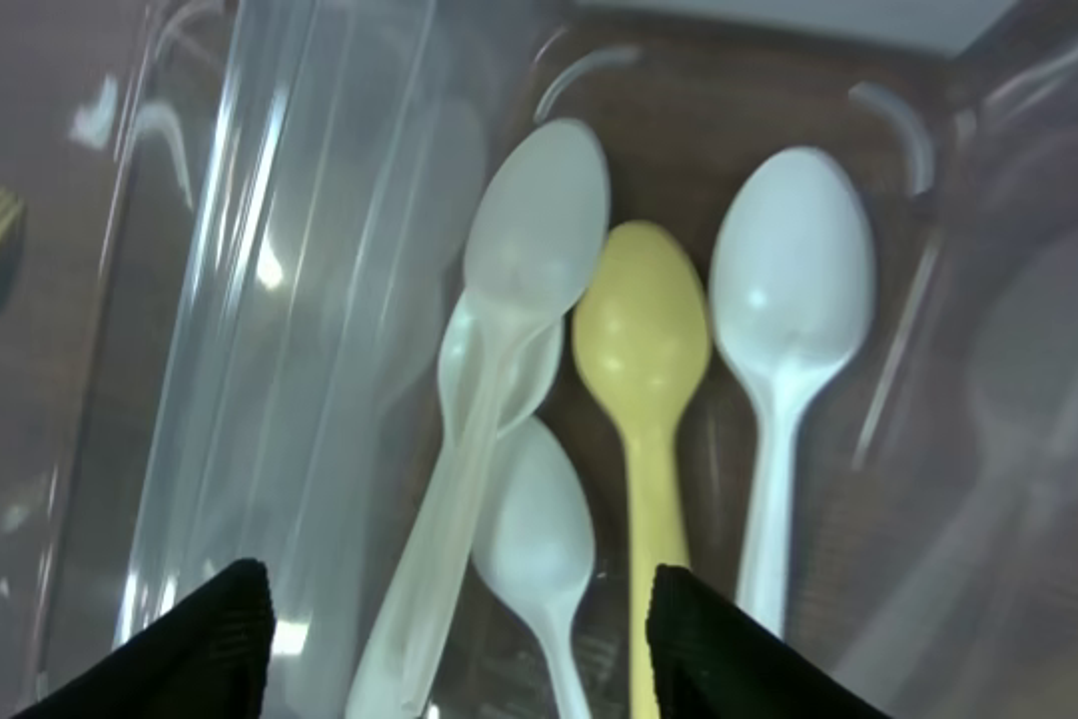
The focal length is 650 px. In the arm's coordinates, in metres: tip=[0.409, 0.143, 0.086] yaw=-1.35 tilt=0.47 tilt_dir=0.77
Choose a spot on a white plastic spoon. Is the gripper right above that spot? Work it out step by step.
White plastic spoon: at (534, 540)
Where the gripper would land: (544, 471)
Error right in the image ≈ -0.002 m
Error up in the image ≈ -0.020 m
Image right, in the arm's axes = (cos(yaw), sin(yaw)) = (cos(-1.35), sin(-1.35)) = (0.219, -0.976)
Image up, in the arm's axes = (-sin(yaw), cos(yaw)) = (0.976, 0.219)
Move = error right × image right + error up × image up = -0.002 × (0.219, -0.976) + (-0.020) × (0.976, 0.219) = (-0.020, -0.002) m
New position = tip + move = (0.409, 0.143) + (-0.020, -0.002) = (0.389, 0.141) m
Distance to move = √((-0.020)² + (-0.002)²) = 0.02010 m
Lined up (within 0.02 m)? 0.02010 ≥ 0.02, so no
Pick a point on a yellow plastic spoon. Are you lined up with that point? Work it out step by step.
Yellow plastic spoon: at (639, 328)
Where the gripper would land: (544, 471)
Error right in the image ≈ 0.026 m
Error up in the image ≈ 0.041 m
Image right, in the arm's axes = (cos(yaw), sin(yaw)) = (cos(-1.35), sin(-1.35)) = (0.219, -0.976)
Image up, in the arm's axes = (-sin(yaw), cos(yaw)) = (0.976, 0.219)
Move = error right × image right + error up × image up = 0.026 × (0.219, -0.976) + 0.041 × (0.976, 0.219) = (0.046, -0.016) m
New position = tip + move = (0.409, 0.143) + (0.046, -0.016) = (0.455, 0.127) m
Distance to move = √(0.046² + (-0.016)²) = 0.049 m
Lined up (within 0.02 m)? 0.049 ≥ 0.02, so no
